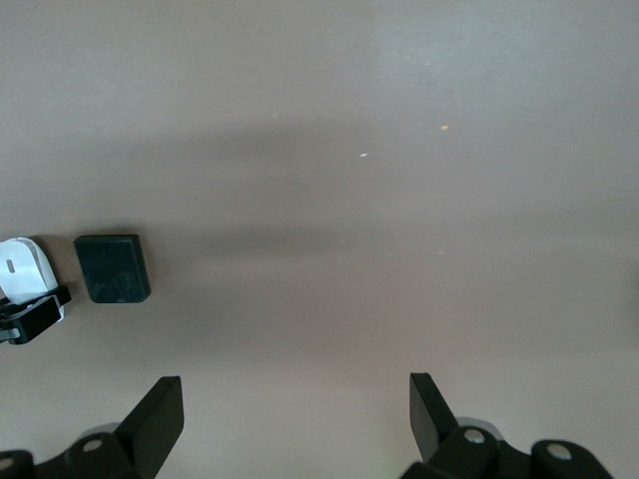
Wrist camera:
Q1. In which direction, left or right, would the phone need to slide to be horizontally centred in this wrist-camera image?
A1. right

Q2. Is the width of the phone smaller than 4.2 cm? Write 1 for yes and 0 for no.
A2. 0

